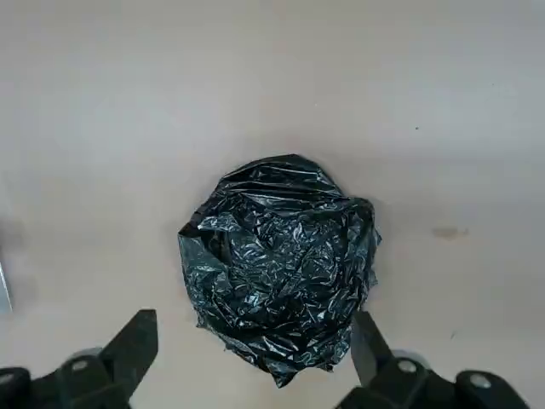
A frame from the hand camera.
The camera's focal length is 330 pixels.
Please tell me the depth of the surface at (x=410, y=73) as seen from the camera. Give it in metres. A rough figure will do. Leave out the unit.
0.53
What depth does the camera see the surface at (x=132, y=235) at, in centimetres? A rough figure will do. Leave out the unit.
58
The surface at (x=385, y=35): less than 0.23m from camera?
no
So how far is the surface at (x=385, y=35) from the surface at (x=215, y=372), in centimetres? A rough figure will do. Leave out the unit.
67
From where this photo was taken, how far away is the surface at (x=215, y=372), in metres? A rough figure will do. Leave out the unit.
0.64
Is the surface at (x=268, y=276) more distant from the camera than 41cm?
yes
